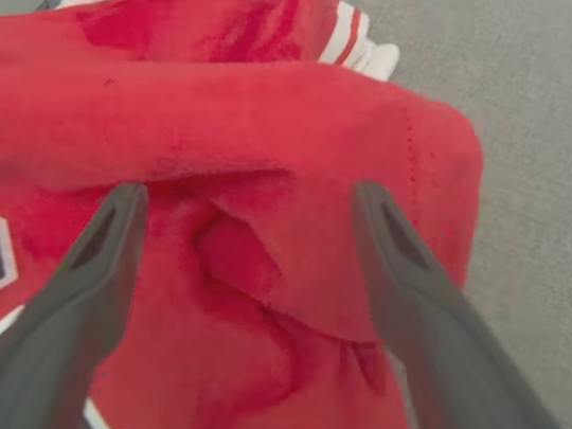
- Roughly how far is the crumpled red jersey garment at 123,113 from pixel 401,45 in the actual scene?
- It's about 17.8 cm.
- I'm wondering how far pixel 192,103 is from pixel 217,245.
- They're about 4.1 cm apart.
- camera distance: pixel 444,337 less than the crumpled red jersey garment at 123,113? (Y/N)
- Y.
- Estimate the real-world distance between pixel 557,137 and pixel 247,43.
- It's about 15.0 cm.
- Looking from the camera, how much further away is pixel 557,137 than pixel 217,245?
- Around 9.0 cm deeper.
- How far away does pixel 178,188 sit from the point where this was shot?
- Somewhere near 14.2 cm.
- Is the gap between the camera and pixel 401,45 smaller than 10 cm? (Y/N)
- N.
